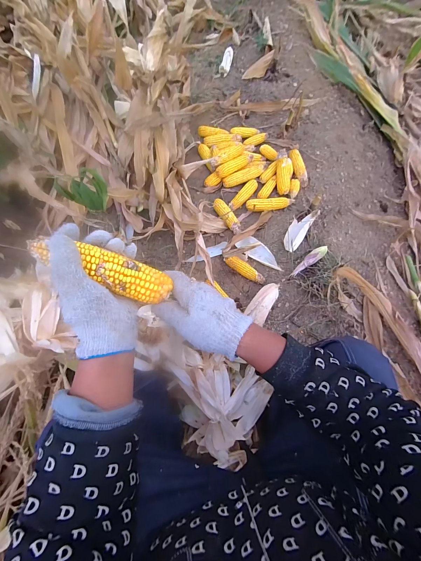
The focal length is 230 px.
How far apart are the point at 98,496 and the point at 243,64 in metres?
1.762

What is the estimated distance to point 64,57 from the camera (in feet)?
1.949

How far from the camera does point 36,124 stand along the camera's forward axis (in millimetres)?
845

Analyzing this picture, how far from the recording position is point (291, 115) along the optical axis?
1.003 m

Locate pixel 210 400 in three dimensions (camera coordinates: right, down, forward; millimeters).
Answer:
(0, 328, 635)

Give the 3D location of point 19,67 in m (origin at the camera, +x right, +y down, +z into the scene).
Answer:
(-0.679, -0.758, 0.824)

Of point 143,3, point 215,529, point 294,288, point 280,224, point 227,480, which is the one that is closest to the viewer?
point 215,529

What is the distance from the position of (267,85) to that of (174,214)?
3.223ft

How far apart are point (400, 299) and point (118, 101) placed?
1.319 metres

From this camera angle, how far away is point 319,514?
8.70 inches

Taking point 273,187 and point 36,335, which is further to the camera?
point 273,187

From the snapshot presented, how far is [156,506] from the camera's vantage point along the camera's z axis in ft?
1.049

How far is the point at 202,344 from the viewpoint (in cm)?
29.4

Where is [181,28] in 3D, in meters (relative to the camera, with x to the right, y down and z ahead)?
(-0.148, -1.304, 1.200)

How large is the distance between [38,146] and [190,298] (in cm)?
92.3

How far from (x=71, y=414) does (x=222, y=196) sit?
92.8 cm

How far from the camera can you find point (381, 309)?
0.763 m

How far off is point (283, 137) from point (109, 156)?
2.538ft

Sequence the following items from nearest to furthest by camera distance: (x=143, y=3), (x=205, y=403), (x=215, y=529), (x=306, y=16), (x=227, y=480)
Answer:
(x=215, y=529) < (x=227, y=480) < (x=205, y=403) < (x=143, y=3) < (x=306, y=16)

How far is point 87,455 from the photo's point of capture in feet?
0.811

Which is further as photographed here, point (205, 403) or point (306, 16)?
point (306, 16)

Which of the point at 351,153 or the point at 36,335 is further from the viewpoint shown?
the point at 351,153

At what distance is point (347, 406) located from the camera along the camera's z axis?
0.275 metres
